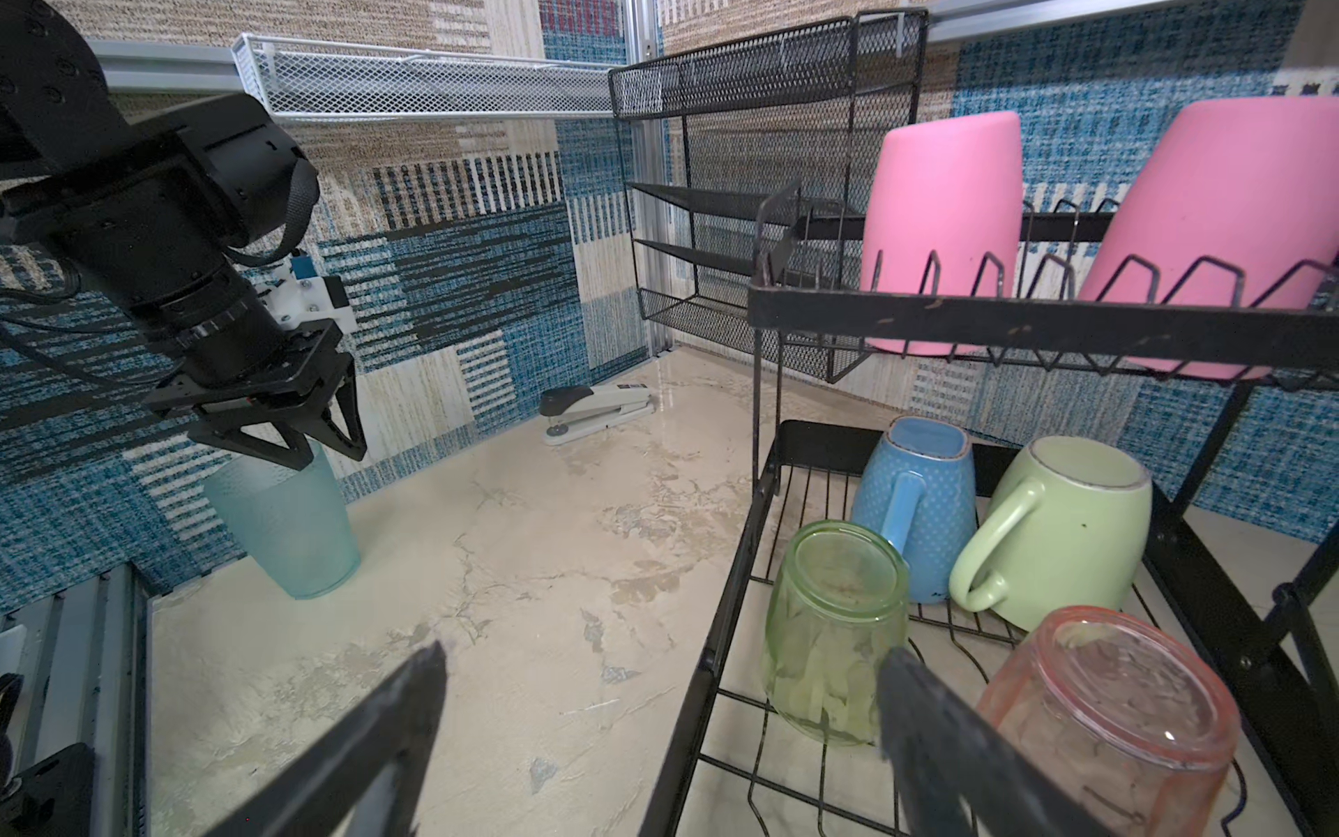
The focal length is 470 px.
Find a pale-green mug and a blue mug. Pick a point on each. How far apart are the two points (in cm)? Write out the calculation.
Pale-green mug: at (1053, 553), depth ≈ 28.5 cm
Blue mug: at (918, 483), depth ≈ 29.9 cm
Difference in the image plane ≈ 8.4 cm
Depth difference = 29.9 − 28.5 = 1.4 cm
Total distance = √(difference in the image plane² + depth difference²) = √(8.4² + 1.4²) = 8.5 cm
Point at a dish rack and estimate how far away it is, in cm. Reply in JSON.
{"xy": [1043, 329], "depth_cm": 17.6}
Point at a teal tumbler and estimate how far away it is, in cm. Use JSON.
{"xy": [281, 507], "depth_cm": 36.6}
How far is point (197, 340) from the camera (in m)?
0.27
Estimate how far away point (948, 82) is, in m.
0.47
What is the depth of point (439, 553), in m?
0.45
